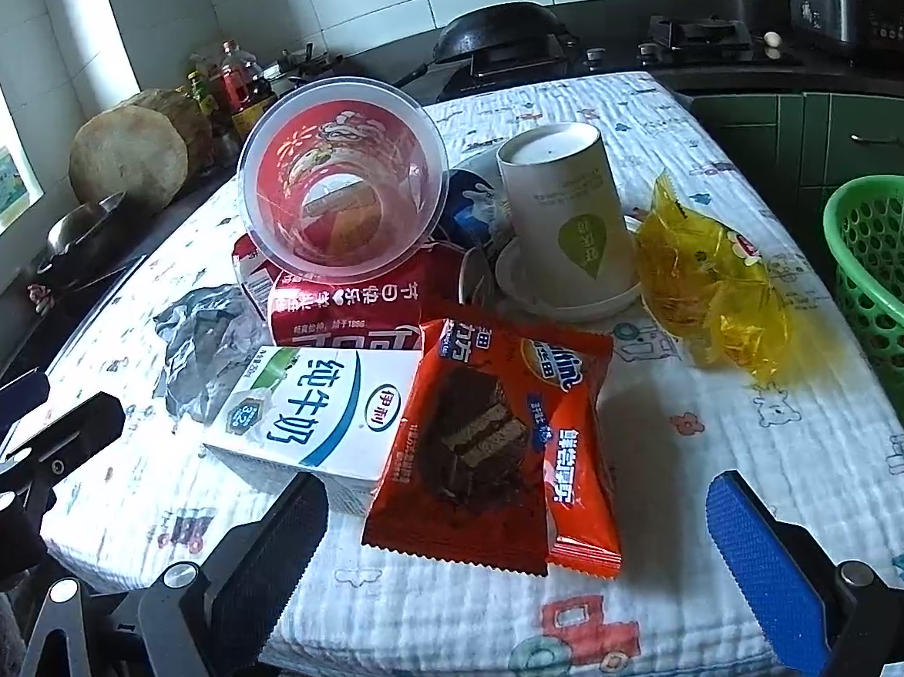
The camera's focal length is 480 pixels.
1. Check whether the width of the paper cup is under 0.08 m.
yes
